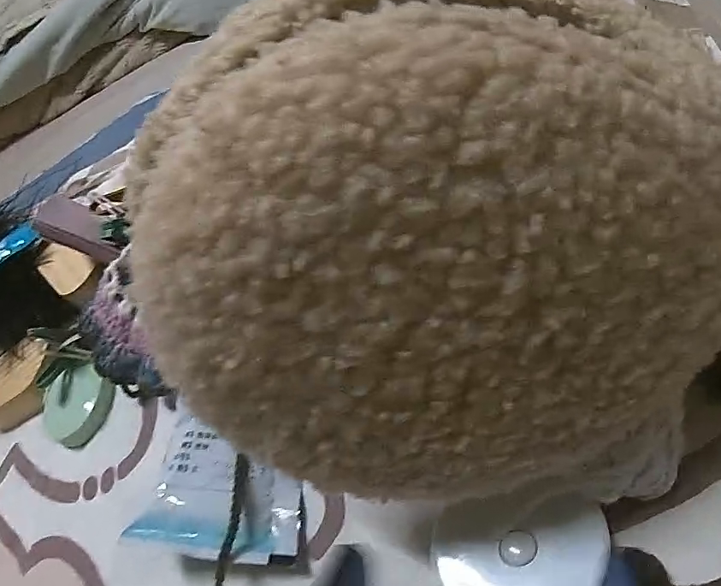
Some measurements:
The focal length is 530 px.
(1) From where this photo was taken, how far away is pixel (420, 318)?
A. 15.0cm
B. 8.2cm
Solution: B. 8.2cm
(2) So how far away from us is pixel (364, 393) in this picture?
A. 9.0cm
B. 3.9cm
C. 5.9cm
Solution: A. 9.0cm
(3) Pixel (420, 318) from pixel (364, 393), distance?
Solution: 1.7cm
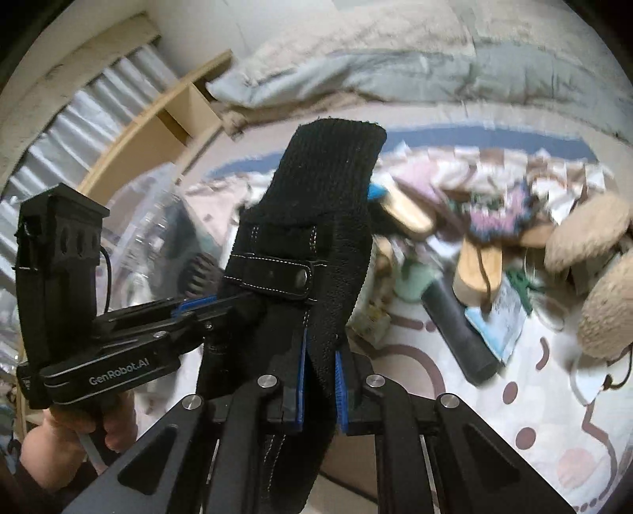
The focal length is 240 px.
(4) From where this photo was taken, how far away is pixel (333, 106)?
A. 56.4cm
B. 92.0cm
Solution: A. 56.4cm
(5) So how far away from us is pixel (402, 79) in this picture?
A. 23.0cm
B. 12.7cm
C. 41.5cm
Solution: C. 41.5cm
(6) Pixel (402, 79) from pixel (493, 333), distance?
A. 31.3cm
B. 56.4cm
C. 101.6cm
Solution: B. 56.4cm
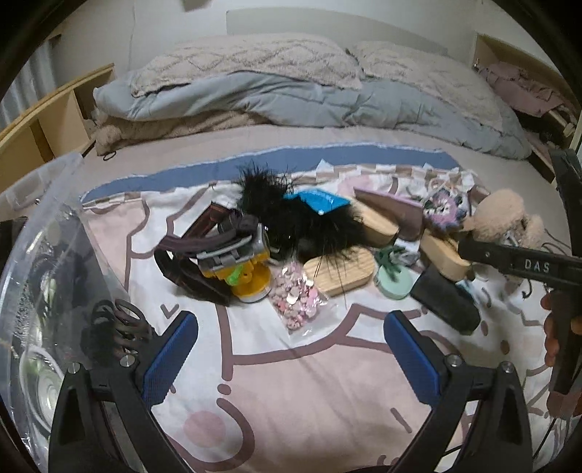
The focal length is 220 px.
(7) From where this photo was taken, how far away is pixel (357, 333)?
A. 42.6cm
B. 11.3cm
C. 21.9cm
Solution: C. 21.9cm
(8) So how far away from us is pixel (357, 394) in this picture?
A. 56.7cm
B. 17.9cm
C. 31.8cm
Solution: B. 17.9cm
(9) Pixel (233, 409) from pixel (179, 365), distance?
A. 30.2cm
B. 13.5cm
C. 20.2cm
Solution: B. 13.5cm
